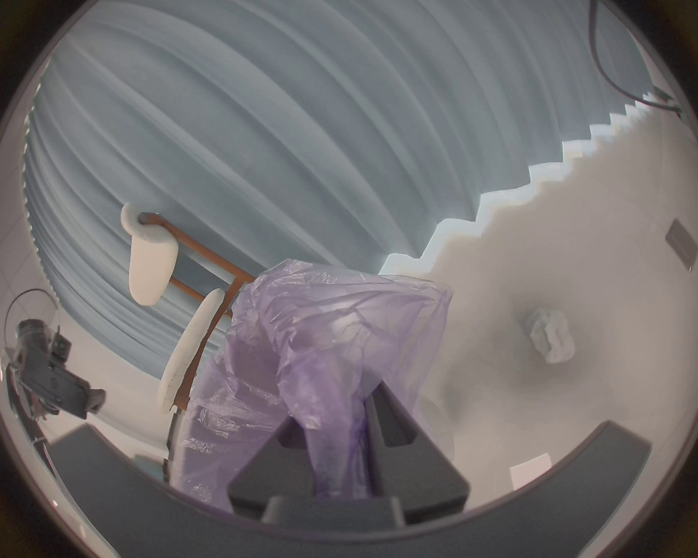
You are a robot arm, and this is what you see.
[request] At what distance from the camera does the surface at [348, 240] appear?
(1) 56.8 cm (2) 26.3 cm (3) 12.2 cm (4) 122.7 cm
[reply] 1
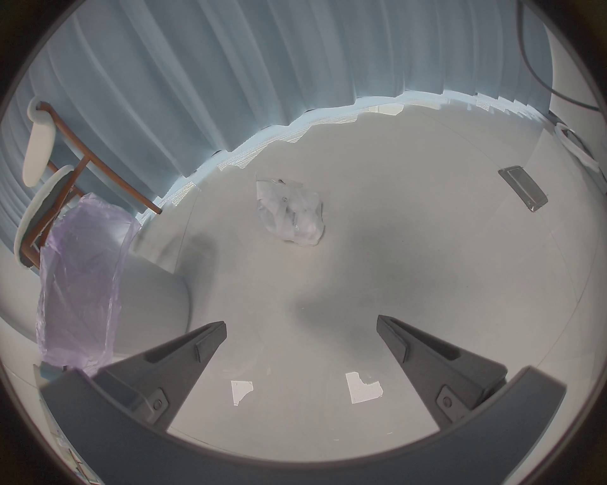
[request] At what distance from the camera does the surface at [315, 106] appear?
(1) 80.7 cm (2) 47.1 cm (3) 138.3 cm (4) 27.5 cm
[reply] 2
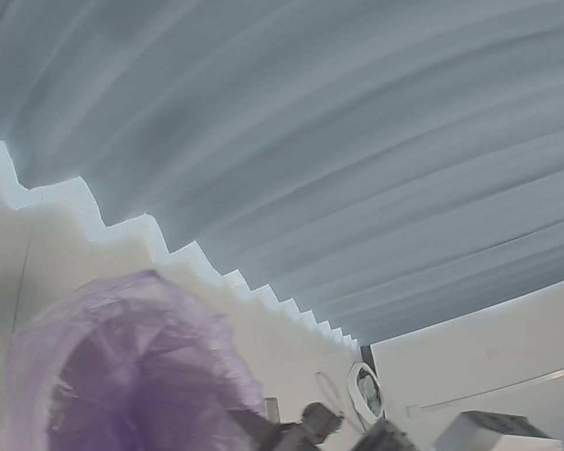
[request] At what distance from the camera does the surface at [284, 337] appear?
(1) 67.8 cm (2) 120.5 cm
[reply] 2
